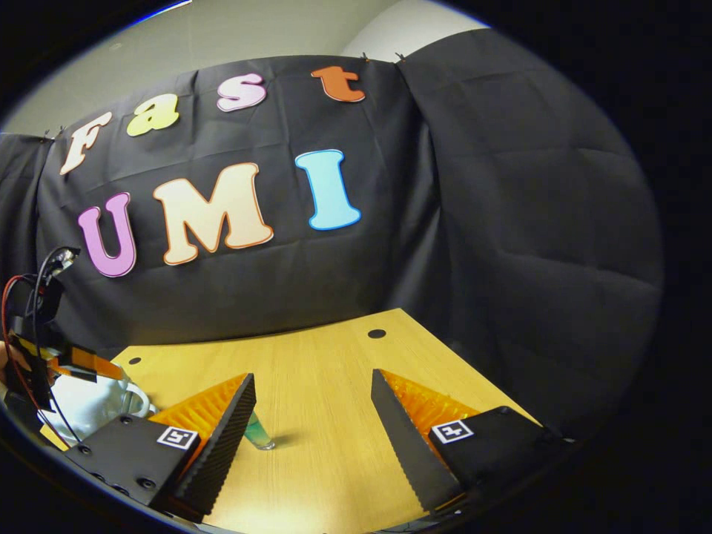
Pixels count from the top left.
**how far away is the surface at x=322, y=290 from the surface at x=446, y=257
A rough figure will do. Spell it out.**
five hundred twenty-five millimetres

**Measure the surface at x=466, y=163 to the surface at x=481, y=152, straight line. A rough figure will do. Spell it out.**
eighty-seven millimetres

**What's the camera's distance to the surface at x=446, y=257? A rough figure will do. Spell it out.**
nine hundred thirty-nine millimetres

**Depth reading at the surface at x=334, y=451? A rough figure will do. Spell it out.**
two hundred eighty-five millimetres

